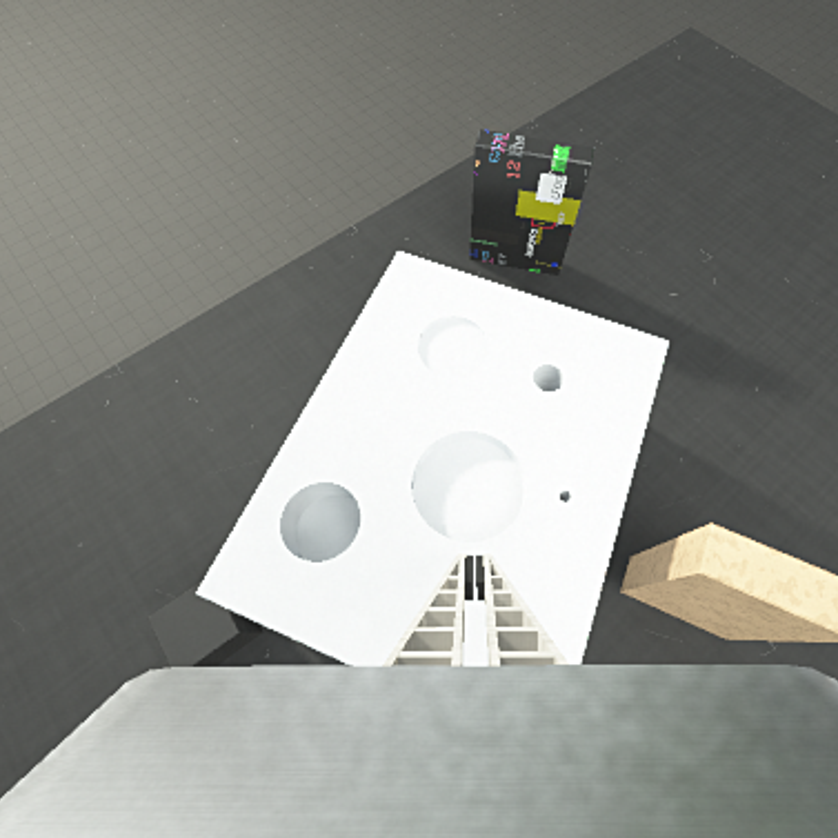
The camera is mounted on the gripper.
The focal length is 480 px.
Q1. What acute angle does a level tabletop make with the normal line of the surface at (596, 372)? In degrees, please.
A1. about 90 degrees

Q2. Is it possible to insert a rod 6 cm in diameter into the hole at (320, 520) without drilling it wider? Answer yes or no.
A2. no

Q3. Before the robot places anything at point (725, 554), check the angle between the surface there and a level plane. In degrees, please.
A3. about 0 degrees

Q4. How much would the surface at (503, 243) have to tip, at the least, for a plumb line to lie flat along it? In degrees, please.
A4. about 0 degrees

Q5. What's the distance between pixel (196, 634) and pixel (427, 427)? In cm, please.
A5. about 14 cm

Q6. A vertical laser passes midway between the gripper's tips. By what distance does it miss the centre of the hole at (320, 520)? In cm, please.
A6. about 6 cm

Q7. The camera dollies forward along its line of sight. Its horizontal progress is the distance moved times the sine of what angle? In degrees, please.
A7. about 24 degrees

